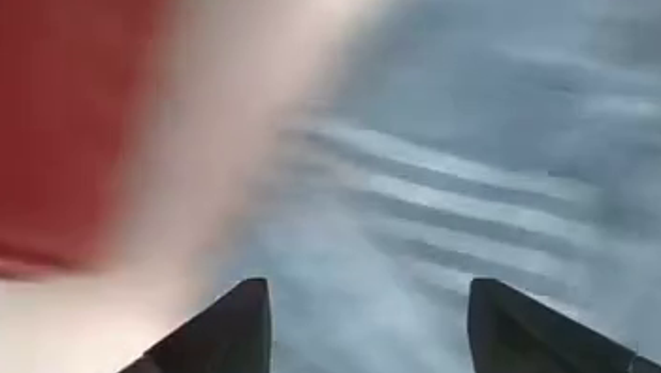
Of pixel (4,29) and pixel (223,191), the lower depth value goes to pixel (4,29).
From the viewpoint of this photo, pixel (317,251) is 11 inches away.
Relative to the camera, pixel (605,38) sits at a depth of 10 inches.
distance from pixel (354,232) to pixel (605,38) is roughly 5 inches
Pixel (80,204) has a depth from the camera of 10 inches.
Pixel (32,347) sits 11 inches from the camera.
